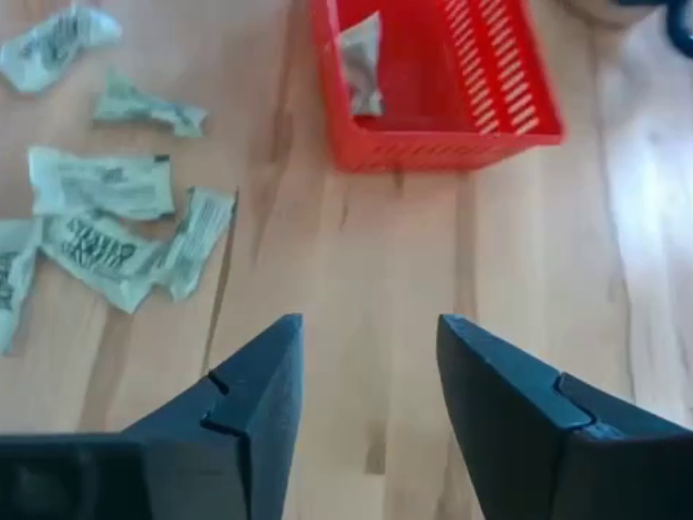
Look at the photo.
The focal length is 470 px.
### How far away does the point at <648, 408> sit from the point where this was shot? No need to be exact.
I'd estimate 26 centimeters.

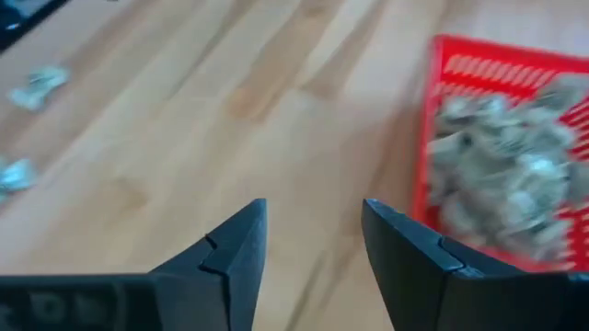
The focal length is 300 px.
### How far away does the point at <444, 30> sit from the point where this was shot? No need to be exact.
I'd estimate 30 centimeters.

